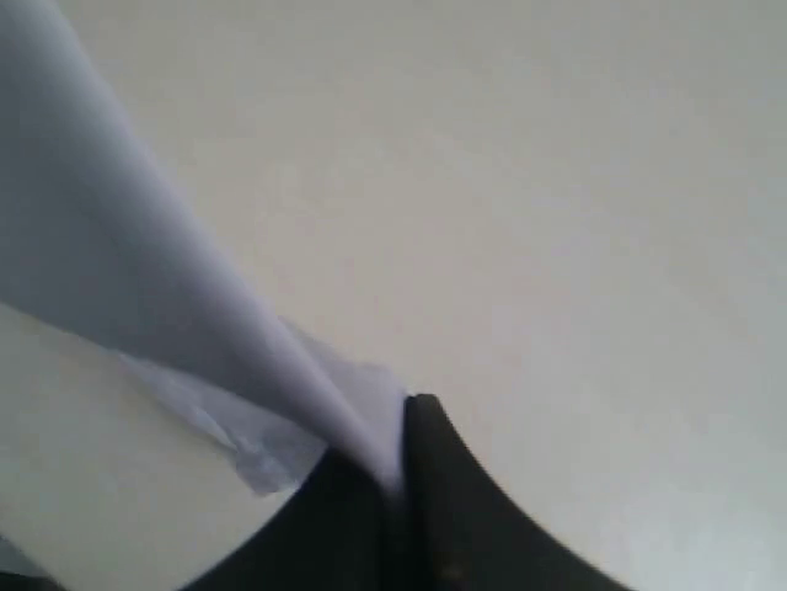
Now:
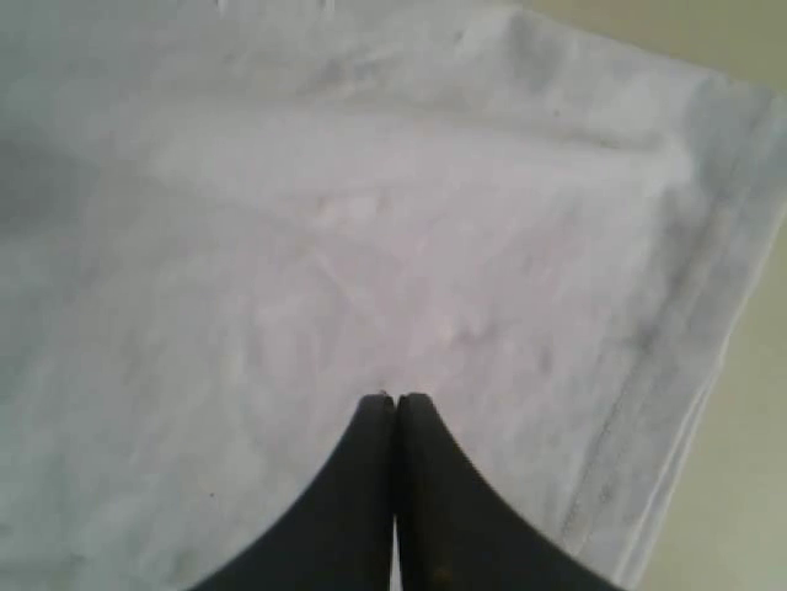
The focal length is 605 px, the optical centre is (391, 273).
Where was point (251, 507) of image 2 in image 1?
[357, 151]
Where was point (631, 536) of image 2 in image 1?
[544, 232]
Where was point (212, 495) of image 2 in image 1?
[341, 133]
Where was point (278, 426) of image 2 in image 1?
[384, 111]
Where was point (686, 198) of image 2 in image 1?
[606, 78]
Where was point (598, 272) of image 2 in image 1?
[557, 97]
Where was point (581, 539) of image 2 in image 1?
[519, 225]
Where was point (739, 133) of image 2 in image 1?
[636, 57]
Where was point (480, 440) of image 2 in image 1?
[482, 158]
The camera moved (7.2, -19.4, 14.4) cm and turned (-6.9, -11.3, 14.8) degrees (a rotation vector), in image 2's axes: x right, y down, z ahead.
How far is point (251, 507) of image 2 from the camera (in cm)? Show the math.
Match in image 1: (357, 151)
Lens distortion: small
Corrected for the turn = (357, 151) rotated by (6.9, 11.3, -14.8) degrees = (436, 71)
Disparity in y = 71 - 507 = -436 px
Pixels from centre = 71 - 273 = -202 px
Depth = (focal length * move down - pixels from centre * move ahead) / disparity = (605 * (-19.4) - (-202) * 14.4) / (-436) = (-11737 - (-2908.8)) / (-436) = -8828.2 / (-436) = 20.2 cm
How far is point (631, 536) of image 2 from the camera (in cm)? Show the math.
Match in image 1: (544, 232)
Lens distortion: small
Corrected for the turn = (544, 232) rotated by (6.9, 11.3, -14.8) degrees = (655, 95)
Disparity in y = 95 - 536 = -441 px
Pixels from centre = 95 - 273 = -178 px
Depth = (focal length * move down - pixels from centre * move ahead) / disparity = (605 * (-19.4) - (-178) * 14.4) / (-441) = (-11737 - (-2563.2)) / (-441) = -9173.8 / (-441) = 20.8 cm
